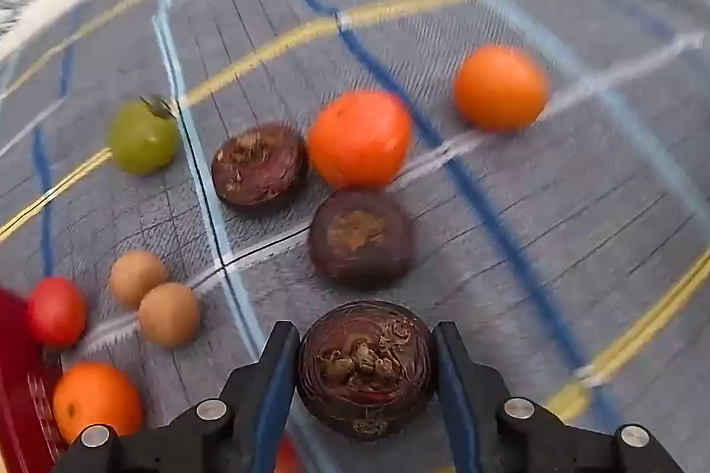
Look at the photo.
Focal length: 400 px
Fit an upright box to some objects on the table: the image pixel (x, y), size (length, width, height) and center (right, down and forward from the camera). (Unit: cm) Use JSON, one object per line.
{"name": "small brown longan", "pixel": [169, 314], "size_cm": [2.3, 2.0, 1.9], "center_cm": [-6.6, 3.0, 13.7]}
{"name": "red cherry tomato", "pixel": [57, 314], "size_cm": [3.0, 2.2, 2.4], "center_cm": [-12.8, 3.4, 13.9]}
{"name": "small brown longan", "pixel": [136, 273], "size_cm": [2.3, 1.9, 2.0], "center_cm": [-8.5, 1.9, 14.4]}
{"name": "orange fruit", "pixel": [497, 88], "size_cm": [3.7, 3.5, 3.1], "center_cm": [6.3, -6.0, 16.2]}

